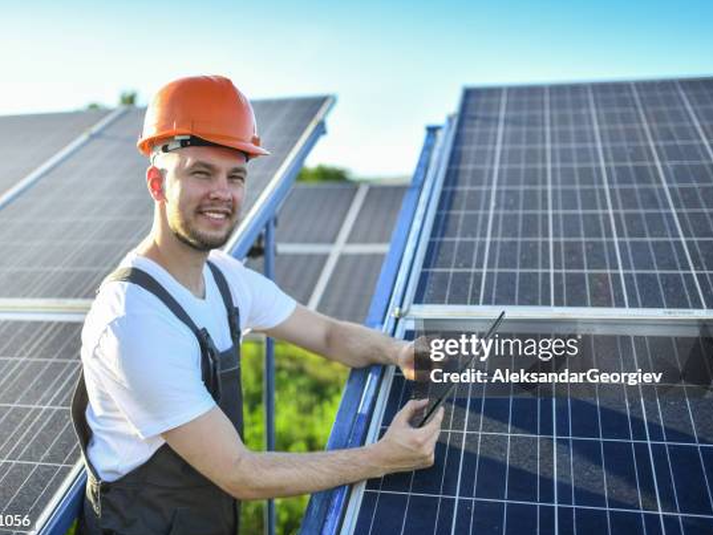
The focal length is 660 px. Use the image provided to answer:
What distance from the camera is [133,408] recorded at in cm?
233

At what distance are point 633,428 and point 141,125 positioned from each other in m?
4.96

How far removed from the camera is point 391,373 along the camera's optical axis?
2973mm

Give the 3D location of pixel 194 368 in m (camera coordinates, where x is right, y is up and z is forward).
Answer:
(-0.60, -0.37, 2.42)

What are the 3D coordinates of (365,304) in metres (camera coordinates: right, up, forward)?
(0.10, -0.39, 6.94)

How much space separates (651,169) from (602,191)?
445 mm

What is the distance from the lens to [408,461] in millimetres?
2385

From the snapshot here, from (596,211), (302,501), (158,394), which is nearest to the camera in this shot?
(158,394)

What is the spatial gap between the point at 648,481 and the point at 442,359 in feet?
3.09

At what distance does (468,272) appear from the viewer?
11.2 feet

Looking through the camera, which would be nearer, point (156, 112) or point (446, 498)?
point (446, 498)

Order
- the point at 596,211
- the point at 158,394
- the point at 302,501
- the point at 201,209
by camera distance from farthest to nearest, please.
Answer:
1. the point at 302,501
2. the point at 596,211
3. the point at 201,209
4. the point at 158,394

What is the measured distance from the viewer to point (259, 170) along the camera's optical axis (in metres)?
4.68

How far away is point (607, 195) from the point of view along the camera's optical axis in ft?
12.9

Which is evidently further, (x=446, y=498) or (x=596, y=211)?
(x=596, y=211)

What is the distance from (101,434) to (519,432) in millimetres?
1629

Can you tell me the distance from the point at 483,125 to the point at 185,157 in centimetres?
288

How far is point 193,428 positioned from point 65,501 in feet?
2.29

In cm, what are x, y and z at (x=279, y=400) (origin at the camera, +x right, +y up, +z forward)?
(-96, -165, 813)

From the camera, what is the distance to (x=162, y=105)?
2760mm

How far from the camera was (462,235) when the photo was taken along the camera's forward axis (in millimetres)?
3685

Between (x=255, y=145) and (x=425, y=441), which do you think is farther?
(x=255, y=145)

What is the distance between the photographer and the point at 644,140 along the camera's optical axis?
4501mm
